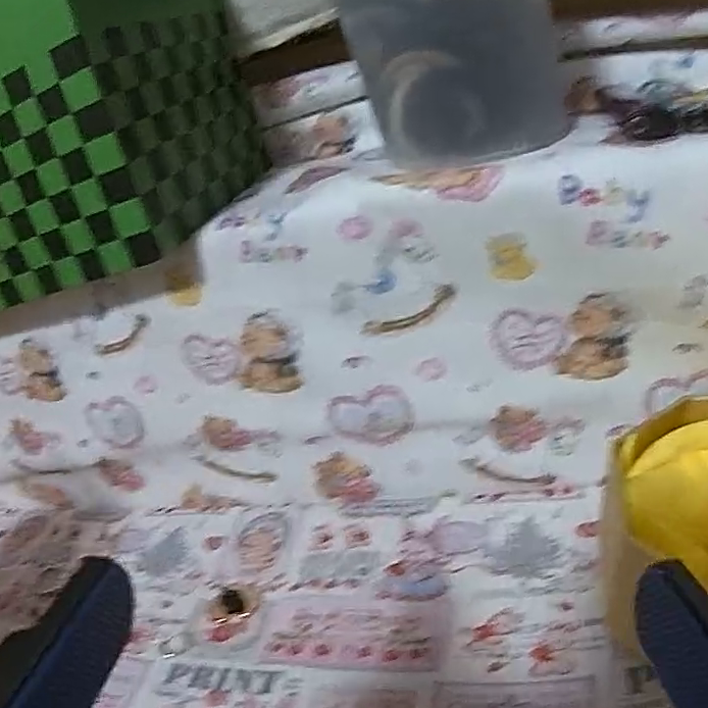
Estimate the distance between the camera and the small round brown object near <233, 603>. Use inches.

9.7 inches

